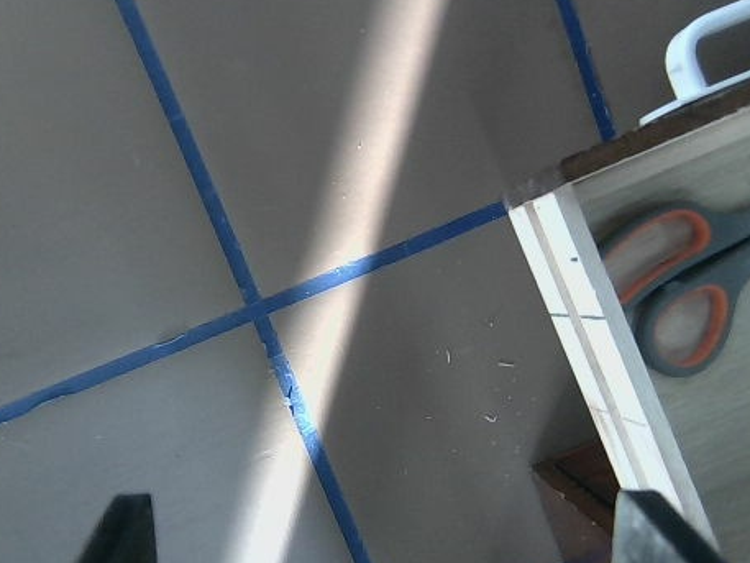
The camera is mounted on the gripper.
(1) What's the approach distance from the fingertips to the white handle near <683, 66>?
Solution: Something like 19.7cm.
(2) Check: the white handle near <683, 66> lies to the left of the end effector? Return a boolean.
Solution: false
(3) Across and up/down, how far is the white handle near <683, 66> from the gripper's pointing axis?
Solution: It's 13.5cm right and 10.7cm up.
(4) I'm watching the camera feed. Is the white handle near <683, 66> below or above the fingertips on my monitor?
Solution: In the image, the white handle near <683, 66> is above the fingertips.
